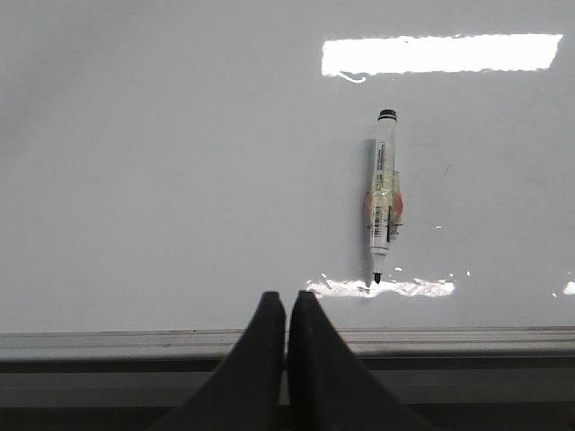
The spot at (x=435, y=325) and the spot at (x=49, y=43): which of them is farther from the lens?
=> The spot at (x=49, y=43)
The spot at (x=259, y=27) and the spot at (x=482, y=238): which of them is farther from the lens?
=> The spot at (x=259, y=27)
Camera distance of the glossy whiteboard @ (x=181, y=180)?
=> About 14.3 inches
how far away is the spot at (x=523, y=15) from the camera in this shot
=> About 16.3 inches
camera to the spot at (x=477, y=90) distance pls
=> About 15.4 inches
